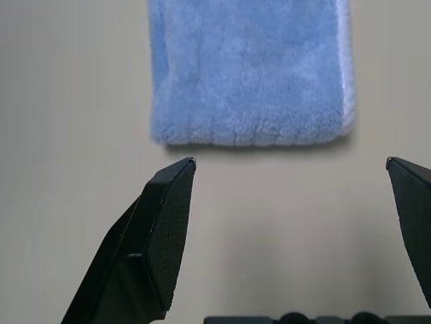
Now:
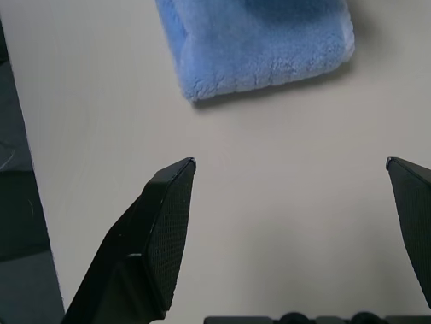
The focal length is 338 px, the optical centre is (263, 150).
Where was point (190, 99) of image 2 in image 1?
[159, 143]
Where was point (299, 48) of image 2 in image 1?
[292, 113]
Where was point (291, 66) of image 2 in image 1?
[278, 130]
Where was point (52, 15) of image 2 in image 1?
[33, 13]
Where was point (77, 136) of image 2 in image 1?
[26, 153]
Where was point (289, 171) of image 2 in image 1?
[252, 244]
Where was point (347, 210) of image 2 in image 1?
[306, 303]
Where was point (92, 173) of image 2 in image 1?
[33, 199]
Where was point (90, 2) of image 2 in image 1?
[79, 7]
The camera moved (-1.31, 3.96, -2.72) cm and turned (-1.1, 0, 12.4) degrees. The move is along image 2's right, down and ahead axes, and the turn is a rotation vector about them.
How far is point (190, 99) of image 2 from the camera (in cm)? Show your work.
Same point in image 1: (159, 143)
Lens distortion: small
Corrected for the turn = (159, 143) rotated by (1.1, 0, -12.4) degrees = (159, 159)
Shift in y = 159 - 99 = 60 px
Pixels from centre = 159 - 150 = 9 px
Depth = (focal length * move down - pixels from centre * move ahead) / shift = (338 * 3.96 - 9 * (-2.72)) / 60 = (1338.48 - (-24.48)) / 60 = 1362.96 / 60 = 22.7 cm
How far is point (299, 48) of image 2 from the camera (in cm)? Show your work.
Same point in image 1: (292, 113)
Lens distortion: small
Corrected for the turn = (292, 113) rotated by (1.1, 0, -12.4) degrees = (283, 101)
Shift in y = 101 - 48 = 53 px
Pixels from centre = 101 - 150 = -49 px
Depth = (focal length * move down - pixels from centre * move ahead) / shift = (338 * 3.96 - (-49) * (-2.72)) / 53 = (1338.48 - 133.28) / 53 = 1205.2 / 53 = 22.7 cm
